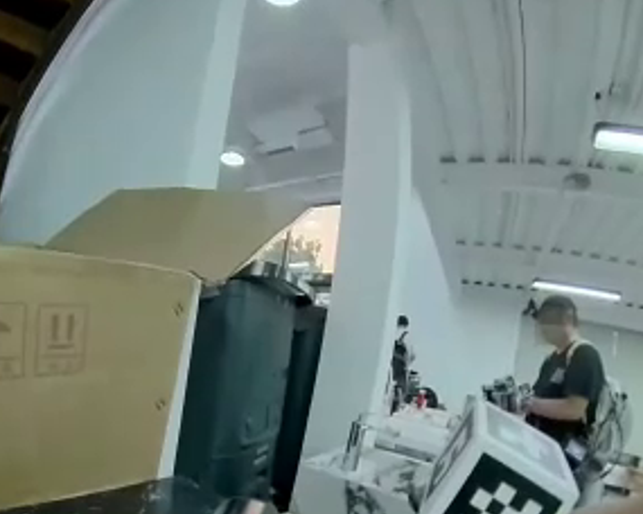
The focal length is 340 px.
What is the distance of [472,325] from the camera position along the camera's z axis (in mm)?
4890

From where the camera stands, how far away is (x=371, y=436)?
125.5cm

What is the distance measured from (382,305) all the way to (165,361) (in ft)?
3.51

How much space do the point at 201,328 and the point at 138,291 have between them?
23.98 inches

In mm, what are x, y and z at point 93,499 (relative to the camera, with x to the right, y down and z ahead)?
(-238, 261, 249)

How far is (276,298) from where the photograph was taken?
111.0 cm

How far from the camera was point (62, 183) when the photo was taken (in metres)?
1.06

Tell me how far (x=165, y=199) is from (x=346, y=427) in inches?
40.32

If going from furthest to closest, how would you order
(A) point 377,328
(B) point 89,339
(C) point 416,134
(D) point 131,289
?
1. (C) point 416,134
2. (A) point 377,328
3. (D) point 131,289
4. (B) point 89,339

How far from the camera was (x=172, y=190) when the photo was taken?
2.352ft

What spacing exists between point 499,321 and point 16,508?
17.590ft

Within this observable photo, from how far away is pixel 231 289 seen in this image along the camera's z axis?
942mm

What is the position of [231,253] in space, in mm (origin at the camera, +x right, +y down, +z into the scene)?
(-120, -8, 471)

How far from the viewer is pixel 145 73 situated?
0.96 metres

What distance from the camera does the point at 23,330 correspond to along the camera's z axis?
0.689ft

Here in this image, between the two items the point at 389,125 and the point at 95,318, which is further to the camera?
the point at 389,125

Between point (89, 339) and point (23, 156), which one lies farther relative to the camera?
point (23, 156)

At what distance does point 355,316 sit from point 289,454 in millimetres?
647

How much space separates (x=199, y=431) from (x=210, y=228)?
59.3 cm

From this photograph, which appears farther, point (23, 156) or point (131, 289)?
point (23, 156)

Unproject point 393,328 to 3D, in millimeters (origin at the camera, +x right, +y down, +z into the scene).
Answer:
(293, 269, 1413)

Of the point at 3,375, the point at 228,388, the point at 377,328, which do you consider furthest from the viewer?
the point at 377,328

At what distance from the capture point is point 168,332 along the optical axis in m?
0.35
